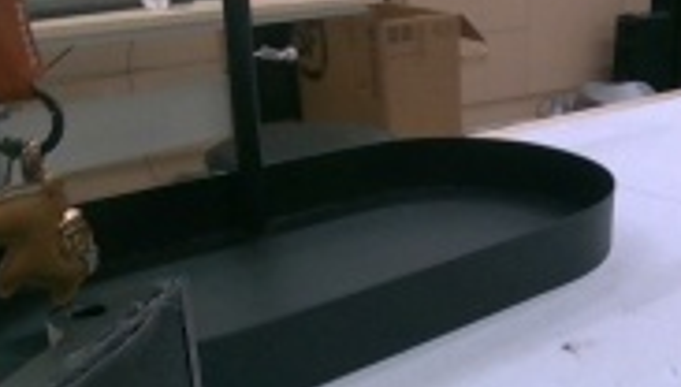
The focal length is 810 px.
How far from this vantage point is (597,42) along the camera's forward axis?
2965 mm

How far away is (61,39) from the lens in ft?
4.47

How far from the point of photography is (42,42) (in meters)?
1.36

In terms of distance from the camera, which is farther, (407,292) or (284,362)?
(407,292)

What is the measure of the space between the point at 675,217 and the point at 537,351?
16.3 centimetres

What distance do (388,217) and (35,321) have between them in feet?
0.56

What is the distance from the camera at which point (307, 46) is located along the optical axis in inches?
86.25

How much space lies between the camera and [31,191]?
12.98 inches

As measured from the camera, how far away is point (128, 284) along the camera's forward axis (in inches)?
14.46

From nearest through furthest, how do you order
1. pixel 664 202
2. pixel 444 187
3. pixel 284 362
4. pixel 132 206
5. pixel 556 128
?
pixel 284 362 < pixel 132 206 < pixel 664 202 < pixel 444 187 < pixel 556 128

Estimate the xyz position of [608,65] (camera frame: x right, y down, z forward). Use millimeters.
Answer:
(1031, -498, 3028)

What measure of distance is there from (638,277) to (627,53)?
279.8 cm

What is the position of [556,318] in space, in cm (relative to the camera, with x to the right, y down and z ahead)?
(8.5, 4.9, 30.6)

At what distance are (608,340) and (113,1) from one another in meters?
1.39

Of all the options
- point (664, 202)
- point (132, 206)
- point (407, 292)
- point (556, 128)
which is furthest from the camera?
point (556, 128)

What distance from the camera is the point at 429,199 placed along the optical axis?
1.467ft

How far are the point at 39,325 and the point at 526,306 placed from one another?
0.19 m

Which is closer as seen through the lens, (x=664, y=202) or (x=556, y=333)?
(x=556, y=333)

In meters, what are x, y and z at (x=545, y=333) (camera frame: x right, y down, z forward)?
(0.077, 0.053, 0.296)

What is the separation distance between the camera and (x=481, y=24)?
264.1 cm

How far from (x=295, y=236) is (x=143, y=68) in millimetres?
2210

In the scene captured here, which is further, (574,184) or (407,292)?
(574,184)

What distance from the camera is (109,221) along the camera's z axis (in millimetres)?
383
